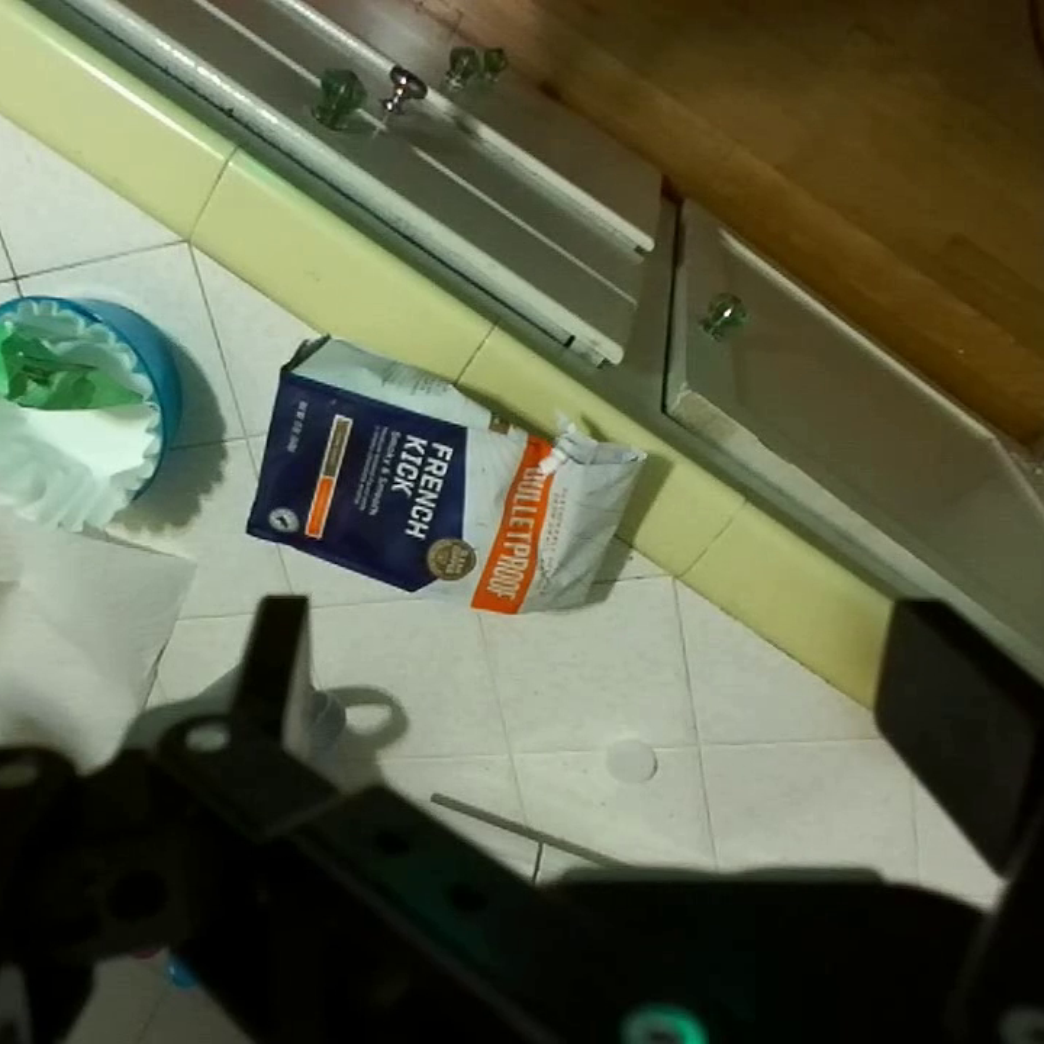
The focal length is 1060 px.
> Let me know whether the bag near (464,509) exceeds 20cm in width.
No.
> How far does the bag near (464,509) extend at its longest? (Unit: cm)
Around 17.2cm.
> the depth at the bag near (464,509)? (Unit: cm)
Around 50.1cm.
